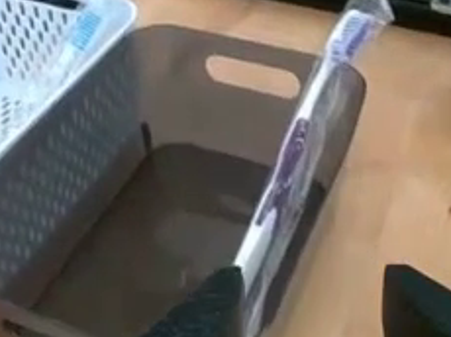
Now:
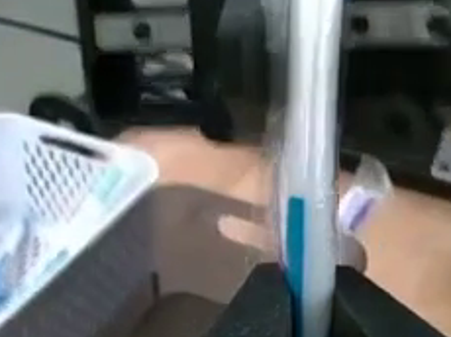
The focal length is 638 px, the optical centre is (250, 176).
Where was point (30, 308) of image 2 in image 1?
[12, 160]
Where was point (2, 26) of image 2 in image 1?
out of view
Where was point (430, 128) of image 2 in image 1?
moved
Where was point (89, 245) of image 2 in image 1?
[69, 92]
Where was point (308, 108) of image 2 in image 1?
moved
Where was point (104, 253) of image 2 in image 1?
[87, 101]
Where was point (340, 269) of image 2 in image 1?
on the gripper
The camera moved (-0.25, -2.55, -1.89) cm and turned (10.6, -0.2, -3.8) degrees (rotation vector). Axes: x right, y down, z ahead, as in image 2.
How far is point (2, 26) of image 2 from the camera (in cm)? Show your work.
Match in image 1: out of view, so can't triangulate
Depth ≈ 292.8 cm
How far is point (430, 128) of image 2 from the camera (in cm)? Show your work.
Match in image 1: it moved, so can't triangulate
Depth ≈ 17.0 cm
